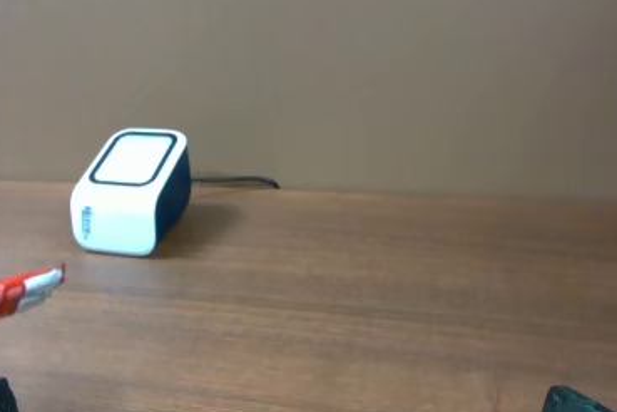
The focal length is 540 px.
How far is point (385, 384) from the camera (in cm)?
35.0
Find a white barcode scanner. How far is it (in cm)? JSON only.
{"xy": [132, 190], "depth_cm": 50.0}
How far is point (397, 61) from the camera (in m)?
0.555
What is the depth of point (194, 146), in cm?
64.1
